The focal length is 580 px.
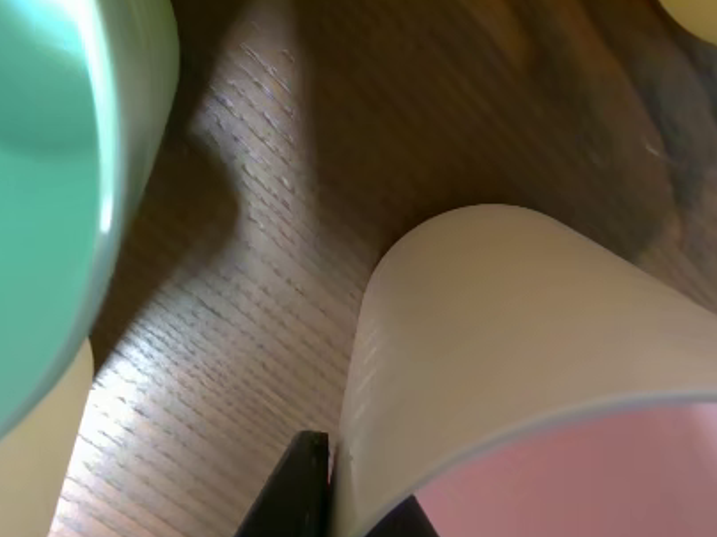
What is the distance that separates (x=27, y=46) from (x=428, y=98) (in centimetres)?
8.3

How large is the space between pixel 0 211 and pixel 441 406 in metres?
0.086

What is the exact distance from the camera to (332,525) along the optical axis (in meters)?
0.066

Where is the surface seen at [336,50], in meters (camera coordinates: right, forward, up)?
(-0.005, 0.120, 0.046)

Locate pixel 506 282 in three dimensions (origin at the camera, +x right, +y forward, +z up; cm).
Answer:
(2.3, 9.2, -0.2)

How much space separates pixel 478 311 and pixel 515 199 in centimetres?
6.0

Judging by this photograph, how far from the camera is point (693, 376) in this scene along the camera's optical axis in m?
0.063

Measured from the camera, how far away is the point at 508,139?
0.132 metres

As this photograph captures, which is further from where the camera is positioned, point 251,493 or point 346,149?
point 251,493

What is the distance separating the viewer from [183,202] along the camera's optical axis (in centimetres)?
13.0

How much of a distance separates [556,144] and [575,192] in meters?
0.013

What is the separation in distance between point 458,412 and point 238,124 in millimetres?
83

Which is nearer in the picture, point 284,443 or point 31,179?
point 31,179

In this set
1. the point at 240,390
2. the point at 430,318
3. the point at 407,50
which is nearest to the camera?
the point at 430,318

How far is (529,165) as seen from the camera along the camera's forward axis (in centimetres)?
13.6

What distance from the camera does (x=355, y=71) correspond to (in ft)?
0.402

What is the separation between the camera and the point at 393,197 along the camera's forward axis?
0.135m

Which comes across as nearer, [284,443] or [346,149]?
[346,149]

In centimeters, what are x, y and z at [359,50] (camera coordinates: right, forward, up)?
(0.0, 12.1, 4.6)

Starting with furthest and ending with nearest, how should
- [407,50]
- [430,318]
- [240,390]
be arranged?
[240,390] > [407,50] > [430,318]

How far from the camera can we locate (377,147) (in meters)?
0.130

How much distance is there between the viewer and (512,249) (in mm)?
107
